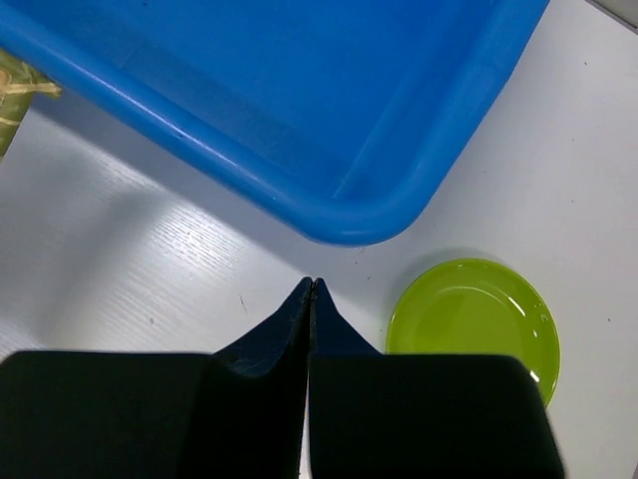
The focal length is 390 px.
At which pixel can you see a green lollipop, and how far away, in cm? I don't see a green lollipop.
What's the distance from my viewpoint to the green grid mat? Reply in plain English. I can't find the green grid mat in this picture.
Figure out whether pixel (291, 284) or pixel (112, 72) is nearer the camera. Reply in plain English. The nearer one is pixel (112, 72).
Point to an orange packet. This photo doesn't show any orange packet.
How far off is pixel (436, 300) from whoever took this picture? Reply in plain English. About 33.5 cm from the camera.
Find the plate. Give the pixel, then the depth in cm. (474, 324), 33.7 cm
